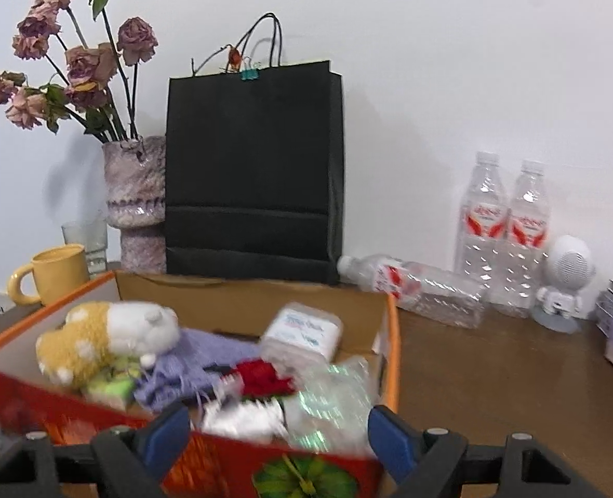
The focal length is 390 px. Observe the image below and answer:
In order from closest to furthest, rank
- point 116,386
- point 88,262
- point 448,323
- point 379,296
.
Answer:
1. point 116,386
2. point 379,296
3. point 448,323
4. point 88,262

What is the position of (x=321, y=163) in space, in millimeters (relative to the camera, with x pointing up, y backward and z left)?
(108, -480, -19)

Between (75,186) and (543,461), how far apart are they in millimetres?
928

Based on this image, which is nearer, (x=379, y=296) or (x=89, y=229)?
(x=379, y=296)

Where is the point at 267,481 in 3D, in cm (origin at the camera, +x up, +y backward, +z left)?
(-12.4, -18.0, 2.0)

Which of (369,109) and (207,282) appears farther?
(369,109)

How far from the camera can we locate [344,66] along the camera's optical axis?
0.55m

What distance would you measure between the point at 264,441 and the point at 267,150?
37.9 cm

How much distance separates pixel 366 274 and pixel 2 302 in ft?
3.81

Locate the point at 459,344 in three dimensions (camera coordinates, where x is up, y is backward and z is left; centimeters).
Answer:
(-10.7, -42.5, -18.4)

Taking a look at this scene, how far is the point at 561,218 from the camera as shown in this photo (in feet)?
1.65

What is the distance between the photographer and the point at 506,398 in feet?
1.05

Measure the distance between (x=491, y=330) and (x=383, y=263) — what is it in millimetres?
174

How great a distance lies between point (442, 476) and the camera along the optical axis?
6.6cm

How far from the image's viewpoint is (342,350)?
0.40m

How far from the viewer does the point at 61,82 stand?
683 mm

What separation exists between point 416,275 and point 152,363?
13.52 inches

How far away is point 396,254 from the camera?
0.60 meters

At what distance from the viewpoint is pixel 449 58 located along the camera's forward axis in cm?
50.2

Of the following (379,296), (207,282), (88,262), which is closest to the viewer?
(379,296)

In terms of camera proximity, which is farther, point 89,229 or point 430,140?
point 89,229

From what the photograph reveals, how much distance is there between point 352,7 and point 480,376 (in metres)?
0.55

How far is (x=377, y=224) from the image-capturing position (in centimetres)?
59.8
